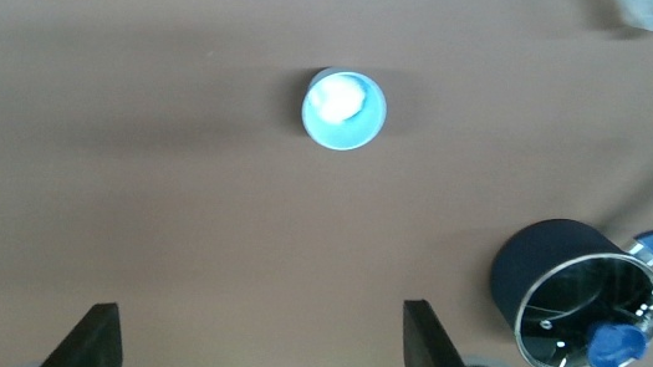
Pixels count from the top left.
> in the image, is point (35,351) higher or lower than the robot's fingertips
Point (35,351) is lower in the image.
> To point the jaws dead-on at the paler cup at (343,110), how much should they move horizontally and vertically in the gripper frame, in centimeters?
Shift 6.7 centimeters right and 4.2 centimeters up.
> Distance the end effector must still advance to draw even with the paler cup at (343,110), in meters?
0.365 meters.
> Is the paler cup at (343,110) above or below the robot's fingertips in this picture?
In the picture, the paler cup at (343,110) is above the robot's fingertips.
